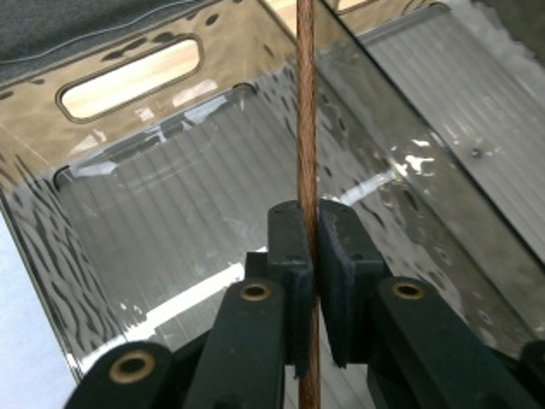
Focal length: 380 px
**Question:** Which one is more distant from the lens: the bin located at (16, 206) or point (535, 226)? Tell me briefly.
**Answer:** point (535, 226)

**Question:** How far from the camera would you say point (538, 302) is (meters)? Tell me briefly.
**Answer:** Roughly 0.161 metres.

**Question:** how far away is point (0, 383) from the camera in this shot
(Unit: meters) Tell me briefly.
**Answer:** 0.196 metres.

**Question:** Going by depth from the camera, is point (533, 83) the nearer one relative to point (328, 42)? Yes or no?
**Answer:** No.

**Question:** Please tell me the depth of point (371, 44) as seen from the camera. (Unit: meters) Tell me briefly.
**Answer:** Looks like 0.291 metres.

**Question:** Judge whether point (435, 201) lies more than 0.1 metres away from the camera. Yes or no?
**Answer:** Yes.

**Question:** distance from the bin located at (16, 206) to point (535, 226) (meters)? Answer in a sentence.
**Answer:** They're about 0.293 metres apart.

